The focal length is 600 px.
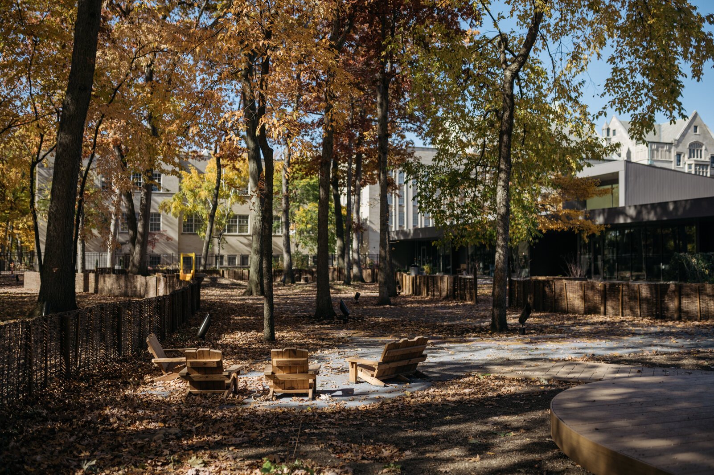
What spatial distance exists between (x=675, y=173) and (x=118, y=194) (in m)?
36.2

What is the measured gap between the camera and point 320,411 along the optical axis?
8344 millimetres

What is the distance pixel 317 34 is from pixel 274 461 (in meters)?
19.2

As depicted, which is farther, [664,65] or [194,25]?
[194,25]

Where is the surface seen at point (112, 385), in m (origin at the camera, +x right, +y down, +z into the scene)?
(-4.06, 2.46, 10.02)

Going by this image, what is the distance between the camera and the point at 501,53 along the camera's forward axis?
693 inches

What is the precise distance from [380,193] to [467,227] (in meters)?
6.55

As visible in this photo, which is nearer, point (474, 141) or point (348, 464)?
point (348, 464)

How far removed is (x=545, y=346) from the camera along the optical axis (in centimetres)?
1376

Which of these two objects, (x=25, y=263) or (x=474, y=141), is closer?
(x=474, y=141)

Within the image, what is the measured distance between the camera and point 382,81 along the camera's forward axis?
85.1 ft

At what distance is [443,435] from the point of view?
23.2 feet

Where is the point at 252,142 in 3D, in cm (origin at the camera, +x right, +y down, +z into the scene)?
(-428, -390, 2470)

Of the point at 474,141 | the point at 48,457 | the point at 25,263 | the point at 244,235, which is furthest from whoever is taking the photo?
the point at 244,235

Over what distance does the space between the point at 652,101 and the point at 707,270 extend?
28.8ft

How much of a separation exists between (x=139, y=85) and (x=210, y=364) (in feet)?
62.1

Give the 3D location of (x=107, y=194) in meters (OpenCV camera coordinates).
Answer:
(-13.33, -2.30, 32.25)

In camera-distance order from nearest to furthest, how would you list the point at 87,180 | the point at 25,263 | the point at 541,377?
the point at 541,377 → the point at 87,180 → the point at 25,263

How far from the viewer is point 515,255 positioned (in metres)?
39.1

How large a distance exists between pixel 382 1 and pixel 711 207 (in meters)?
18.0

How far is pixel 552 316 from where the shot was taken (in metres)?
20.5

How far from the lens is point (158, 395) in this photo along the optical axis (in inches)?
372

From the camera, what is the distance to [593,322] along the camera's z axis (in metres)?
18.2
